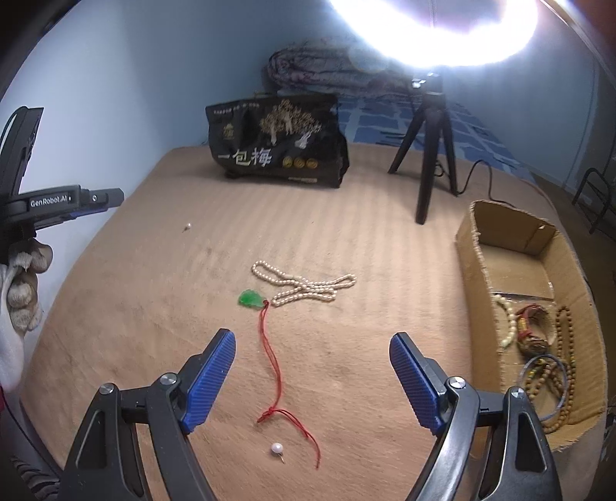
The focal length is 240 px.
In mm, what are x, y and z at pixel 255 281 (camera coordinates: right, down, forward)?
(-58, 15, 250)

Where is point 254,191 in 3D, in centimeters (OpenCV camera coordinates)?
(-8.9, -12.2, 36.0)

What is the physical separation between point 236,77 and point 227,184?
0.653 metres

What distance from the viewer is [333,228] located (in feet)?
0.956

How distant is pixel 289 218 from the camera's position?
0.310 metres

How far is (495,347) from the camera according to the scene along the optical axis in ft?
0.409

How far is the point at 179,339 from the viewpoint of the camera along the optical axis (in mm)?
211

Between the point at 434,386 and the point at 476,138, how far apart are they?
33.35 inches

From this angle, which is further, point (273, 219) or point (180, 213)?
point (180, 213)

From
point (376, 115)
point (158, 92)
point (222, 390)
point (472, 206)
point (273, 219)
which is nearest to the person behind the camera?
point (222, 390)

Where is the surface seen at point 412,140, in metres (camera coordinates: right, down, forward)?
(0.156, -0.193, 0.298)

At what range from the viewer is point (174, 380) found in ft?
0.224

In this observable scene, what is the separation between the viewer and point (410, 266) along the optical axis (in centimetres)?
24.6

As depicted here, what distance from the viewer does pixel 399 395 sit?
0.164 m

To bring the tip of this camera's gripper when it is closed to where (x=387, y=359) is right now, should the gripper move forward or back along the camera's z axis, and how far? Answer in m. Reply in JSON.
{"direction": "forward", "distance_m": 0.056}

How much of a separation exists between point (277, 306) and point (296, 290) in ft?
0.084

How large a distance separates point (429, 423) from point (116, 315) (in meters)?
0.344

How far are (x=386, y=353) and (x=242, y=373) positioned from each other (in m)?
0.127

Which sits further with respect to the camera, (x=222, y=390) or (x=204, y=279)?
(x=204, y=279)

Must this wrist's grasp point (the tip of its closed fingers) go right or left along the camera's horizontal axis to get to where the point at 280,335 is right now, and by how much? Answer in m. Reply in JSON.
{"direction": "left", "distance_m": 0.028}

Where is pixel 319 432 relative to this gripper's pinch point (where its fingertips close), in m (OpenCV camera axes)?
(0.006, 0.092, 0.024)

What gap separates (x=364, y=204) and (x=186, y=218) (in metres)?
0.272

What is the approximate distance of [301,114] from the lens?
0.279 meters

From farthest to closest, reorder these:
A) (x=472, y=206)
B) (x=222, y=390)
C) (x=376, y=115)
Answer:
(x=376, y=115) > (x=472, y=206) > (x=222, y=390)

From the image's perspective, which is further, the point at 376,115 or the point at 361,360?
the point at 376,115

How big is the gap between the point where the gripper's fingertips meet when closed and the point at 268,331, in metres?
0.094

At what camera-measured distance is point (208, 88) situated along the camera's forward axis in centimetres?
55.7
